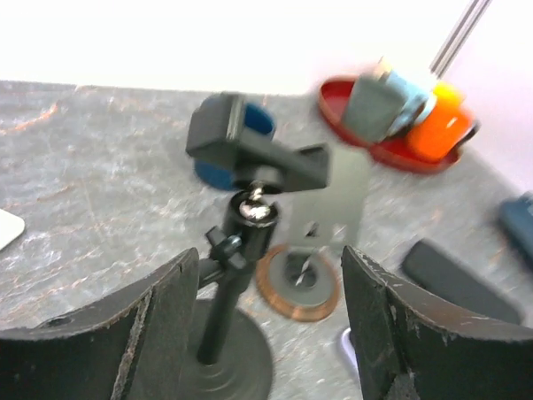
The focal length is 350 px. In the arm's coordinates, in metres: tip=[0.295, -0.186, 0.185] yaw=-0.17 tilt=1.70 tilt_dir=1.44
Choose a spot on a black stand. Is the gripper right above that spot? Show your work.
Black stand: at (227, 375)
Spot straight below the gripper: (213, 391)
Error right in the picture: about 0.010 m
Error up in the picture: about 0.012 m
Picture right, in the arm's axes = (cos(yaw), sin(yaw)) = (cos(-0.17), sin(-0.17)) = (0.986, -0.169)
Picture up, in the arm's axes = (-sin(yaw), cos(yaw)) = (0.169, 0.986)
Move = error right * picture right + error up * picture up = 0.010 * (0.986, -0.169) + 0.012 * (0.169, 0.986) = (0.012, 0.010) m
Target = tip + move = (0.295, -0.186) + (0.012, 0.010) = (0.307, -0.176) m
Distance to move = sqrt(0.012^2 + 0.010^2) = 0.016 m
Lined up (within 0.02 m)? 0.016 < 0.02, so yes
